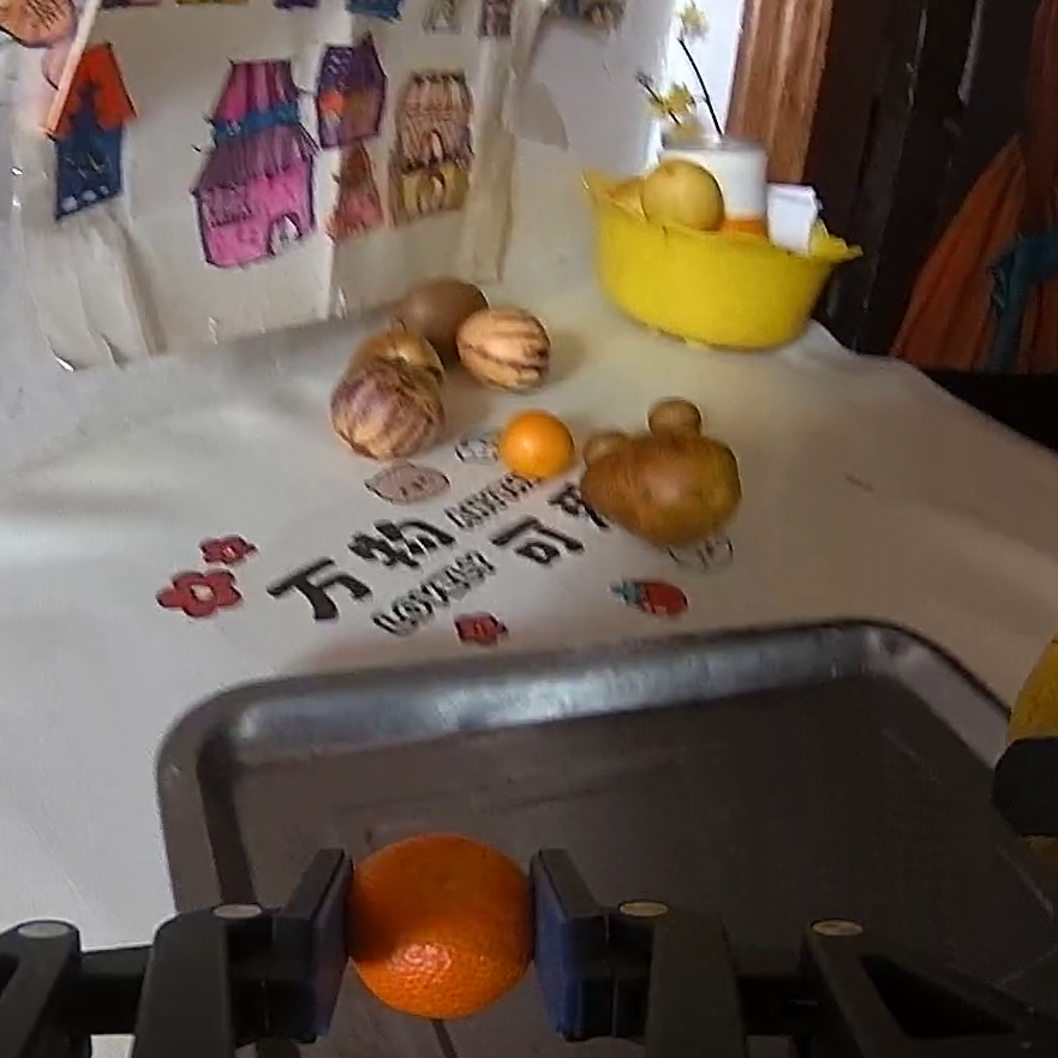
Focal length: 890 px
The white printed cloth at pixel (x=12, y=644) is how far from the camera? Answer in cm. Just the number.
29.4
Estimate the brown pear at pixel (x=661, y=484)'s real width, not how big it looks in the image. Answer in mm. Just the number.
49
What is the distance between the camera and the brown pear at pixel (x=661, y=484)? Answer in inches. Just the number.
14.2
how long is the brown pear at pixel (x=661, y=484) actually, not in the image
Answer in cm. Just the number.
7.1
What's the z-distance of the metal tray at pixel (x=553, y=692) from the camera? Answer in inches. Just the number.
11.3
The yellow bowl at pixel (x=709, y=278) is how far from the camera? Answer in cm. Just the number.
55.3
